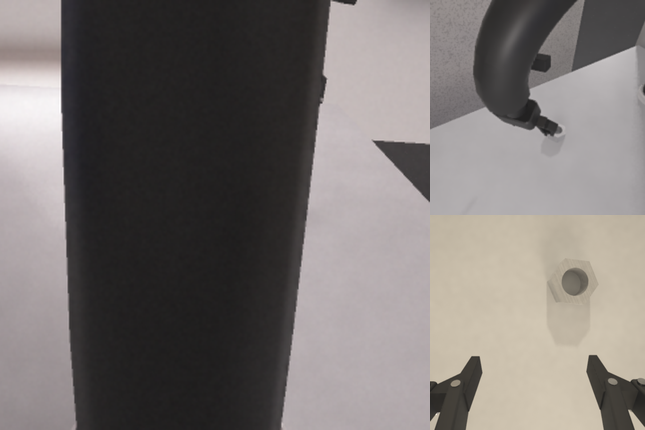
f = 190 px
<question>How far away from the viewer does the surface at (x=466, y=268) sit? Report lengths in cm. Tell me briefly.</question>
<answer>Maybe 17.9cm.</answer>
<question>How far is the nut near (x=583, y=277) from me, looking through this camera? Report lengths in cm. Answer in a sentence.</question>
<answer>It's 18.1cm away.</answer>
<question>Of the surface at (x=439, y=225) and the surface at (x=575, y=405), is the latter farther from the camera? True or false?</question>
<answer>True.</answer>
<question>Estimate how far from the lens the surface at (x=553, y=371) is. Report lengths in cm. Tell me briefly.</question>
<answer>Around 19.9cm.</answer>
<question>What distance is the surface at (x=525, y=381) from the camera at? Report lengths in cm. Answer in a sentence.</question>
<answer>The surface at (x=525, y=381) sits about 19.6cm away.</answer>
